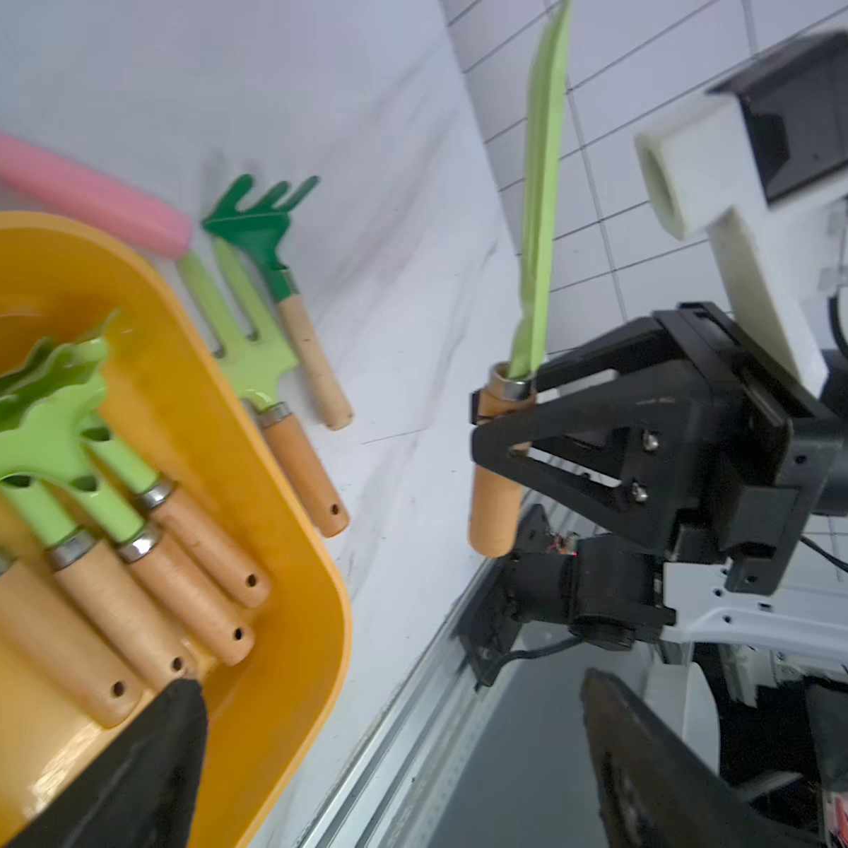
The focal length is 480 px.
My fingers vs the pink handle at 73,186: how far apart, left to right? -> Close to 14.2 centimetres left.
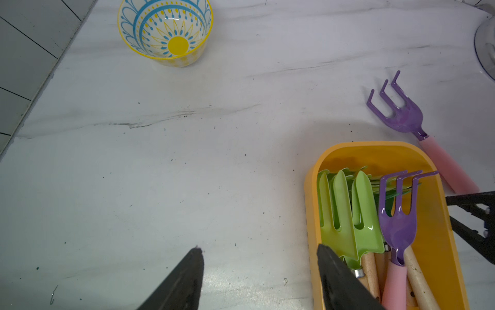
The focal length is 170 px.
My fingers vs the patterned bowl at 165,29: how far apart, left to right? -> Close to 14.1 centimetres left.
